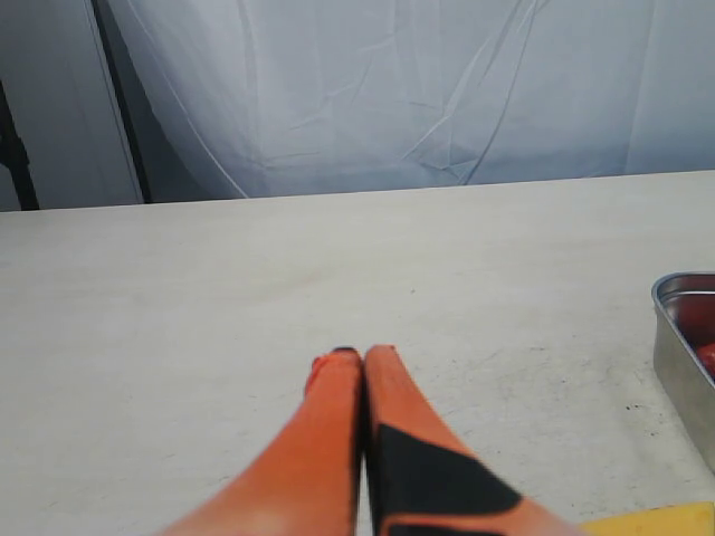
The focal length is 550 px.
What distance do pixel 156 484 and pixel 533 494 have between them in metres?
0.222

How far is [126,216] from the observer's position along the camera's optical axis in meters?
0.675

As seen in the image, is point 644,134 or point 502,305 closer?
point 502,305

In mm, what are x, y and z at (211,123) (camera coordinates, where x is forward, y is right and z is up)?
(742, -193, 161)

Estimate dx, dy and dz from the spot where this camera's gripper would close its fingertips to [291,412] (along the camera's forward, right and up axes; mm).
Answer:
(259, -46, -85)

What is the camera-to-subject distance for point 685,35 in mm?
685

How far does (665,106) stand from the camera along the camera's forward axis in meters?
0.730

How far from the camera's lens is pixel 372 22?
0.668 m

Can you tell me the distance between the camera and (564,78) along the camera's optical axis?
70.9cm

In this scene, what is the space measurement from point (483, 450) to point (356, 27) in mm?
514

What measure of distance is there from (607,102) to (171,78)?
22.45 inches

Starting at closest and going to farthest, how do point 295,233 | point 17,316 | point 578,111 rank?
point 17,316 → point 295,233 → point 578,111

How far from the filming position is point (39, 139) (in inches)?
30.54

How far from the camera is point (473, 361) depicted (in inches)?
16.33

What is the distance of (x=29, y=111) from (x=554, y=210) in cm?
69.9

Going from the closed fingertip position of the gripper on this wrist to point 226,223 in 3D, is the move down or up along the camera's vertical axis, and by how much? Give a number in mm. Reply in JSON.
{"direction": "up", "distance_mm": 54}

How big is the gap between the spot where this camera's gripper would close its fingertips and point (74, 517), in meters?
0.286

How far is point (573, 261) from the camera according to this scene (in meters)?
0.533

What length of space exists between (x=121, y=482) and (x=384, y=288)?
0.854 feet

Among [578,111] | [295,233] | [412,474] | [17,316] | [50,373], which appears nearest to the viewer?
[412,474]

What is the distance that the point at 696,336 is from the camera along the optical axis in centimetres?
40.5

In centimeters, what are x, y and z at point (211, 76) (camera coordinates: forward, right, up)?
(70.1, -18.2, 21.1)

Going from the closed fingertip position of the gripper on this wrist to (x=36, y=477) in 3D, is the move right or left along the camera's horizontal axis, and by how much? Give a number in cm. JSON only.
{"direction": "left", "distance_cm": 19.9}

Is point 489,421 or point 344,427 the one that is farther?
point 489,421

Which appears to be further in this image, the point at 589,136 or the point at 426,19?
the point at 589,136

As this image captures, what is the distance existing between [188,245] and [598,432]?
43.4cm

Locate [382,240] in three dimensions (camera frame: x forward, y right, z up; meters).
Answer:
(0.586, 0.029, 0.003)
